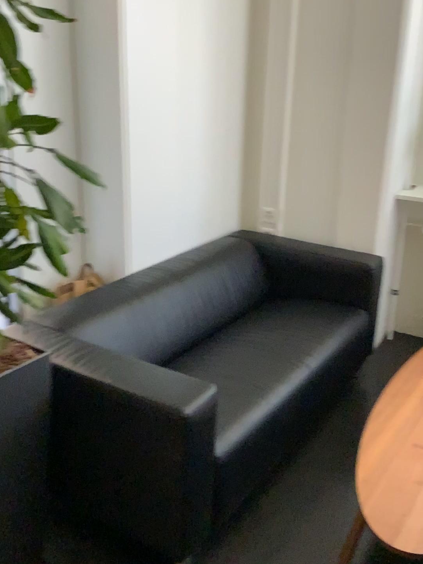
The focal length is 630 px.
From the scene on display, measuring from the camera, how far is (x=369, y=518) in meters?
1.73

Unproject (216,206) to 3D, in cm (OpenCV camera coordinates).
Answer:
(3, -42, 347)

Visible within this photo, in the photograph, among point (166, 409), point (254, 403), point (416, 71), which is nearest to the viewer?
point (166, 409)

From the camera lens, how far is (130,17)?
2498 mm

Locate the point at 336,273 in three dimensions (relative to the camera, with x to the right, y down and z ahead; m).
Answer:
(0.63, -0.04, 3.14)

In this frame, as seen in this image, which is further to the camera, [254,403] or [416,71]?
[416,71]

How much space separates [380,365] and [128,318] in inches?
61.6

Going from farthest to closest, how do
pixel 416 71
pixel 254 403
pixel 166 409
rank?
pixel 416 71, pixel 254 403, pixel 166 409

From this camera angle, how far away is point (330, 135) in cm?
324

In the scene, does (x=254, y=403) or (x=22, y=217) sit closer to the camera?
(x=22, y=217)

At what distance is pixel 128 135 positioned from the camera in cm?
258

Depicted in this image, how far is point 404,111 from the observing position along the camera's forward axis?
343cm

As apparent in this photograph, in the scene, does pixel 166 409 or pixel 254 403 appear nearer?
pixel 166 409

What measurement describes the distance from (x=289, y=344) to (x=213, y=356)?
0.35 meters

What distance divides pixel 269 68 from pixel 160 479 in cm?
225

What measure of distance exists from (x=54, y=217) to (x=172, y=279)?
108 cm

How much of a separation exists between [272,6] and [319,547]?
2511 millimetres

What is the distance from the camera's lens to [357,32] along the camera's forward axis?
302cm

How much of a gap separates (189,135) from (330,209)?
2.81ft

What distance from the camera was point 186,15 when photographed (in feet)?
9.39

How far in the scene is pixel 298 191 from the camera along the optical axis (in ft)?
11.2

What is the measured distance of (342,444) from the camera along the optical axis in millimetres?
2725

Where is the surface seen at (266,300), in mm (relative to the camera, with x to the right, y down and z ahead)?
(288, 97, 3298)
